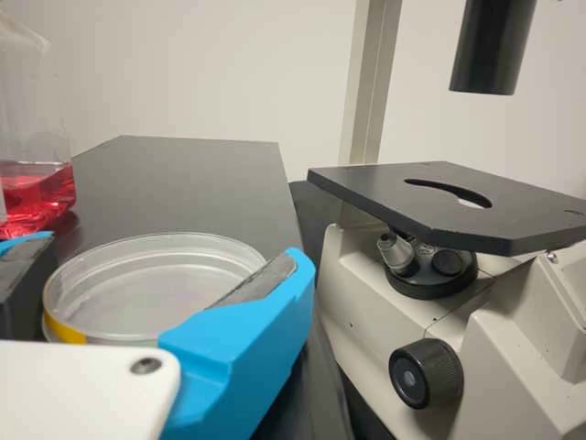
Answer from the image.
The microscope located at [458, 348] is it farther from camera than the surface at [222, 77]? Nope.
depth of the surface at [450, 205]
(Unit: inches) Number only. 11.7
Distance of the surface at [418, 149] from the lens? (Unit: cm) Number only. 114.9
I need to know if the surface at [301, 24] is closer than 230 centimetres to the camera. Yep.
